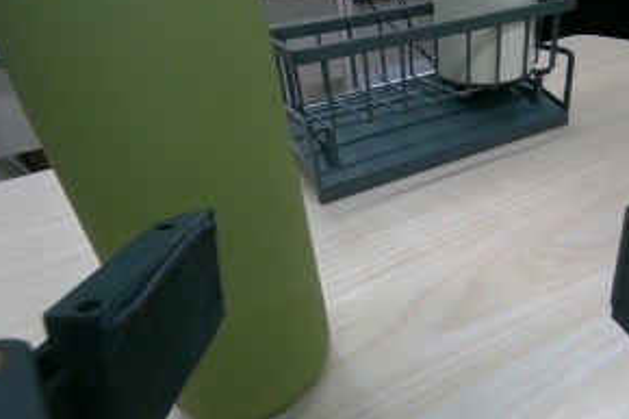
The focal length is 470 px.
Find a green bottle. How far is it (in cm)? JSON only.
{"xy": [126, 22], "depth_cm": 11.0}
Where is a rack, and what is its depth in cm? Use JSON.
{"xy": [387, 122], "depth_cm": 37.1}
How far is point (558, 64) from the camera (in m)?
0.578
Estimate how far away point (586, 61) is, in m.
0.574
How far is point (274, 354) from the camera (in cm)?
16.7
